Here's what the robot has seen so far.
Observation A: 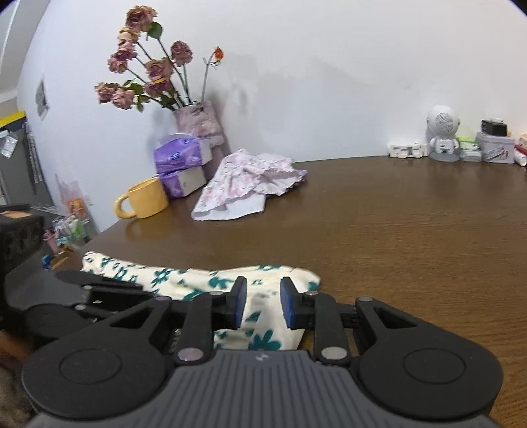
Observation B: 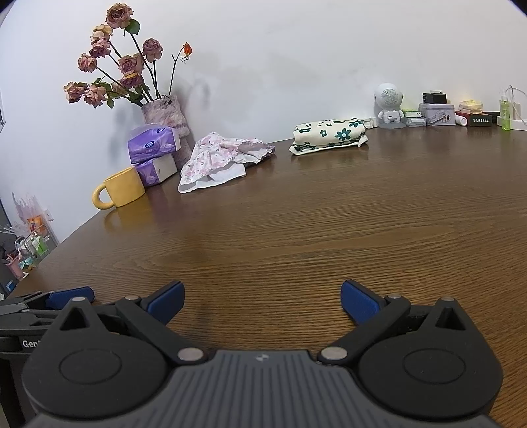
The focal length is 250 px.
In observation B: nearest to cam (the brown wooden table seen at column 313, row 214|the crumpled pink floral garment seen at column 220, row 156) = the brown wooden table
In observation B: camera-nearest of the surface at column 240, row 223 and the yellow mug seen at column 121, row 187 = the surface at column 240, row 223
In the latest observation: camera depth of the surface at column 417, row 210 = 0.220 m
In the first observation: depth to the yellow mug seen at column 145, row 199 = 0.556 m
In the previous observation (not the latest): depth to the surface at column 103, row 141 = 1.083 m
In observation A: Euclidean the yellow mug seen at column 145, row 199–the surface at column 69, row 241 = 1.529 m
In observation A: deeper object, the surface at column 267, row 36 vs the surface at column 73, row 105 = the surface at column 73, row 105
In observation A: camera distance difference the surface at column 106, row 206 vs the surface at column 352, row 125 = 0.781 m
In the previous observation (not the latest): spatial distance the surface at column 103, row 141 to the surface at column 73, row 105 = 0.449 m
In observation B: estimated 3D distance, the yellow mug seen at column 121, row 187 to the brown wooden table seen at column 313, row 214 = 0.496 m
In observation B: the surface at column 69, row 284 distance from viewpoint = 0.268 m
